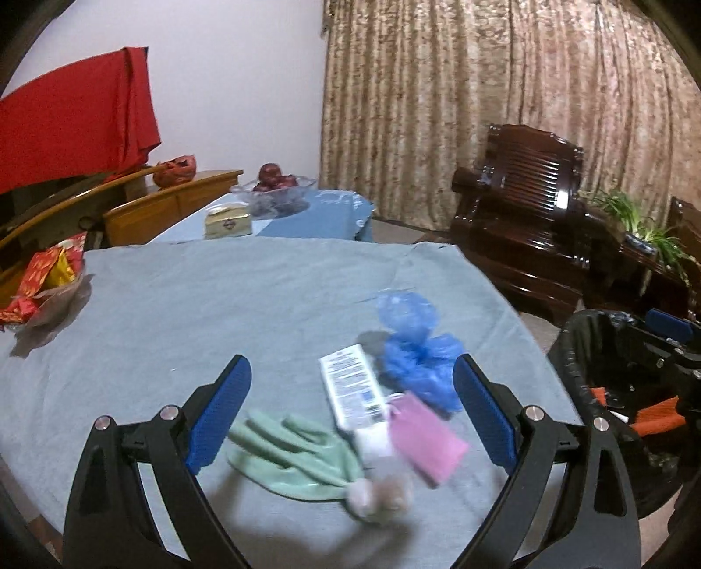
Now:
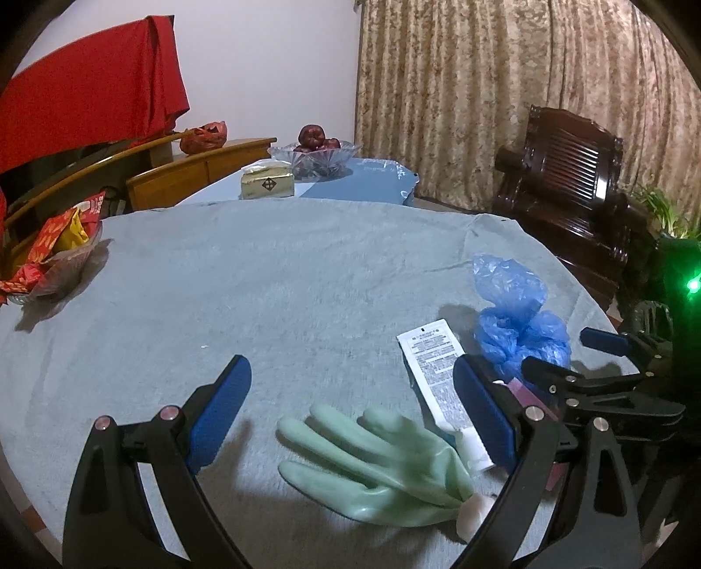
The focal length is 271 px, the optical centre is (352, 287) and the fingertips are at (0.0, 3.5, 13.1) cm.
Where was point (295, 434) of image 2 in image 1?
[237, 432]
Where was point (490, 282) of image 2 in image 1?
[392, 313]
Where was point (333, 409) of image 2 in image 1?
[264, 415]
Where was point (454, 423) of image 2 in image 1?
[352, 425]
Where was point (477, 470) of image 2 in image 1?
[364, 460]
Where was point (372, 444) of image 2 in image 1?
[290, 439]
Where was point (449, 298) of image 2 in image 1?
[370, 325]
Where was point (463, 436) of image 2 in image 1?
[357, 435]
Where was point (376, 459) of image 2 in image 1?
[292, 449]
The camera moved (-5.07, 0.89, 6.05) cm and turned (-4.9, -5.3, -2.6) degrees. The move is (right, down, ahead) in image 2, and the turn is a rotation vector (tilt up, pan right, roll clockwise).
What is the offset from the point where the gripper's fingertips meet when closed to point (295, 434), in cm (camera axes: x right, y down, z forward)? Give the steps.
Match in image 1: (237, 432)
Lens distortion: too large to triangulate
Estimated depth: about 14.2 cm
Right of the camera: about -3.5 cm
Down from the camera: about 8.8 cm
Offset = (right, down, depth) - fingertips = (-3.5, 8.8, 14.2) - (0.0, 3.5, 13.1) = (-3.5, 5.3, 1.1) cm
Between the fingers? no
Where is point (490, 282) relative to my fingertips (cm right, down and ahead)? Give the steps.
Match in image 1: (392, 313)
Lens distortion: too large to triangulate
Estimated depth: about 19.8 cm
Right of the camera: about 11.2 cm
Down from the camera: about -0.4 cm
Offset = (right, down, depth) - fingertips = (11.2, -0.4, 19.8) - (0.0, 3.5, 13.1) = (11.2, -3.9, 6.7) cm
Between the fingers? no
